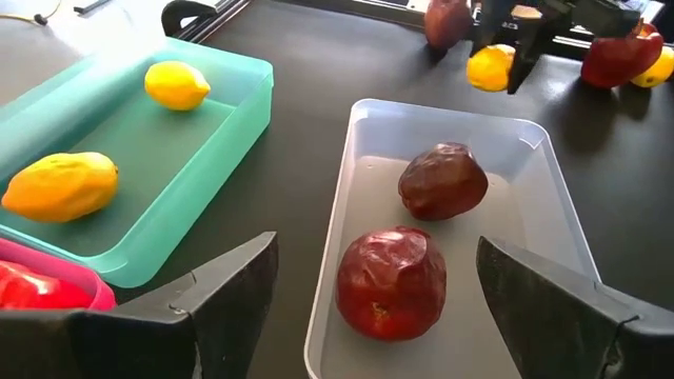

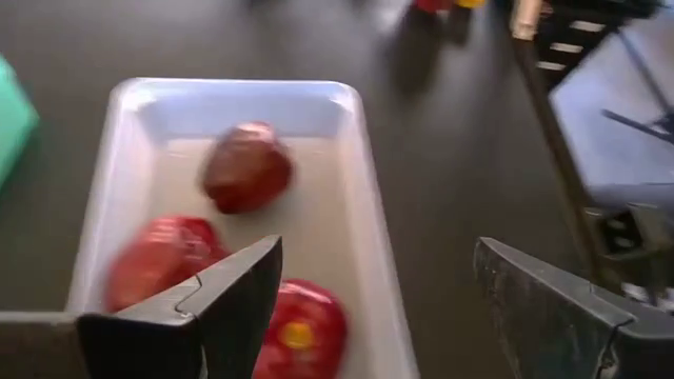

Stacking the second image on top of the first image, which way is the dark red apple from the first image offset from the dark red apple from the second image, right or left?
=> Right.
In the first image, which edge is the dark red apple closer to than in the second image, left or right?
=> Right.
